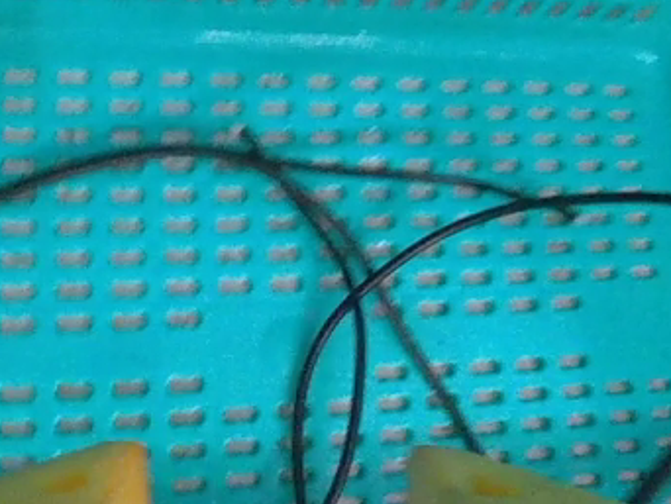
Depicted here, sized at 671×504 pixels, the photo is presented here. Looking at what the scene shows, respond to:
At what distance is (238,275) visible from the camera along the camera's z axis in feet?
0.726

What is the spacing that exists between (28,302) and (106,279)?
0.072ft

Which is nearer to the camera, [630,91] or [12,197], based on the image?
[12,197]

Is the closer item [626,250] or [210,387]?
[210,387]

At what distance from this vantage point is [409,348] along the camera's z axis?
231 millimetres

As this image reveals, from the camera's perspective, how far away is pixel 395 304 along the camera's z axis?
230mm

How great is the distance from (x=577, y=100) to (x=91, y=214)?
165mm

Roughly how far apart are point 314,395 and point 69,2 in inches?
5.19

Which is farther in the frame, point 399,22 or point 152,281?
point 399,22

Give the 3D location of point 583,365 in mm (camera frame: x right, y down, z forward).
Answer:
(77, 35, 250)

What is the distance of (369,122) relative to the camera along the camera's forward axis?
24.0 cm

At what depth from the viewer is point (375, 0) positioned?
23.0cm

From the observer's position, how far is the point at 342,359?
0.744ft

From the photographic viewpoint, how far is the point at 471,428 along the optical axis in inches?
9.22

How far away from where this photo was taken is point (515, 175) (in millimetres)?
253

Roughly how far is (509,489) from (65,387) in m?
0.155

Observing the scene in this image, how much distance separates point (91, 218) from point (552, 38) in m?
0.161

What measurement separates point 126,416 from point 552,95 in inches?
6.74

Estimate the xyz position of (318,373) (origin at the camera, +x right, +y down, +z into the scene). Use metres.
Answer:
(-0.005, 0.035, 0.224)

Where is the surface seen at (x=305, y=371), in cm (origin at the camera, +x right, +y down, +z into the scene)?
(-0.9, 3.4, 22.0)

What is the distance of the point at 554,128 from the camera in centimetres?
25.9

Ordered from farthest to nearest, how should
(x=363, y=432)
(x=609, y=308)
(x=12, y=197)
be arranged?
(x=609, y=308)
(x=363, y=432)
(x=12, y=197)

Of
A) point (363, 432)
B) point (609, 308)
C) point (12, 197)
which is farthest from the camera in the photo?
point (609, 308)
